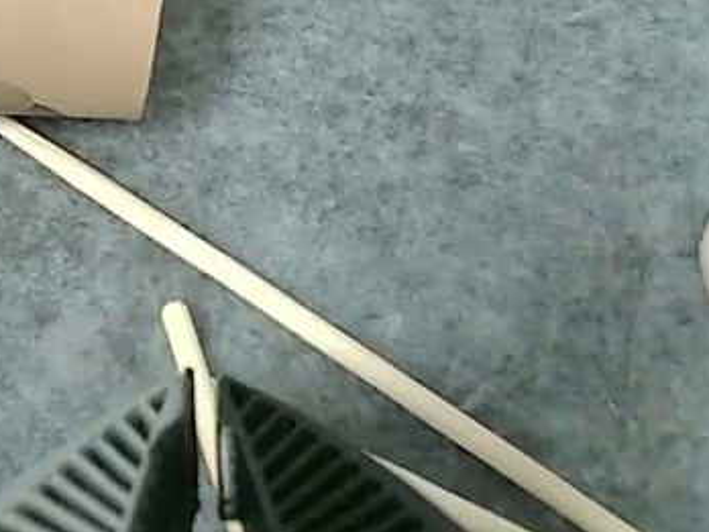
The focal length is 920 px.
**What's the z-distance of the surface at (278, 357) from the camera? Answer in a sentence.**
The surface at (278, 357) has a depth from the camera of 15.8 centimeters.

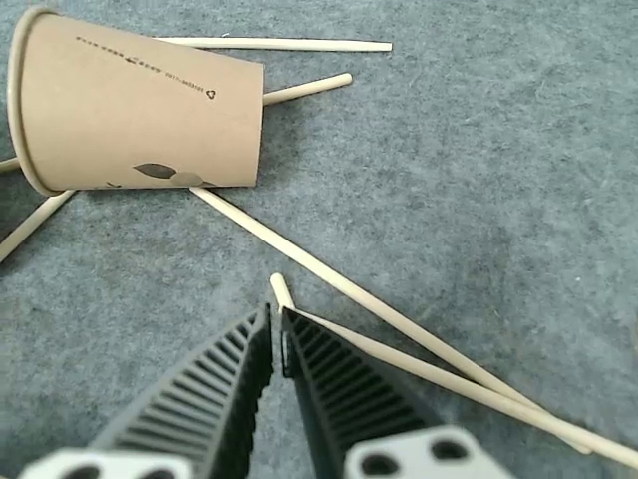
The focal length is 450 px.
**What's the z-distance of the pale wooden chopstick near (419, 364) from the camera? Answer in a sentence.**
The pale wooden chopstick near (419, 364) has a depth from the camera of 14.9 centimeters.

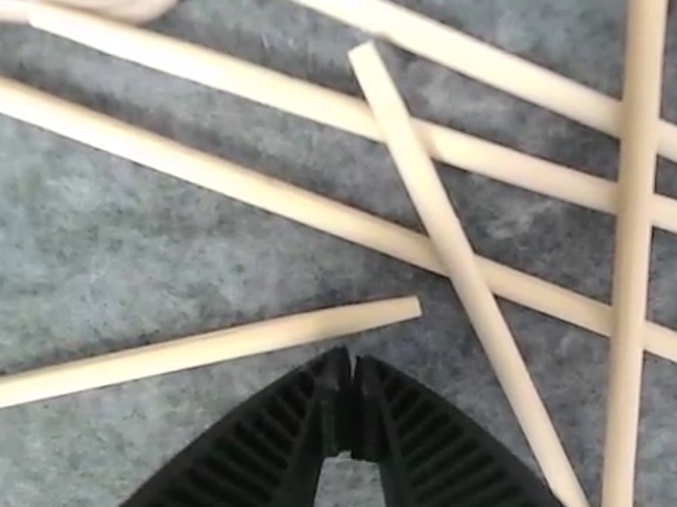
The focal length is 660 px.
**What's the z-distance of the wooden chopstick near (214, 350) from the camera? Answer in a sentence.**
The wooden chopstick near (214, 350) has a depth from the camera of 13.0 centimeters.

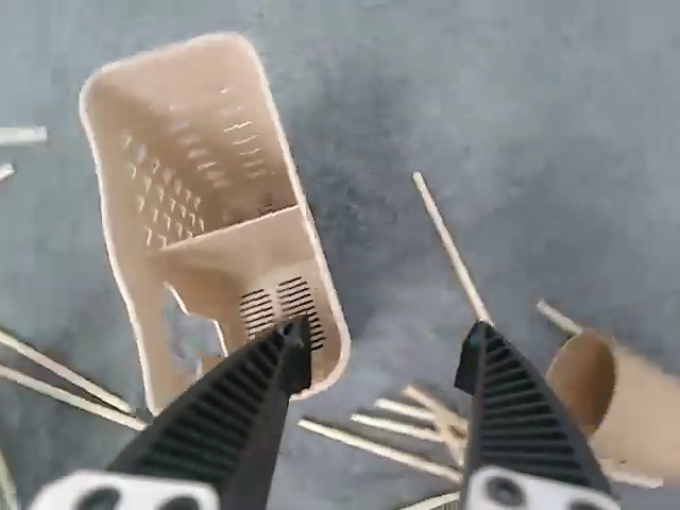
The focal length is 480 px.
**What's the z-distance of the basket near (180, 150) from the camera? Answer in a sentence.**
The basket near (180, 150) has a depth from the camera of 25.4 centimeters.

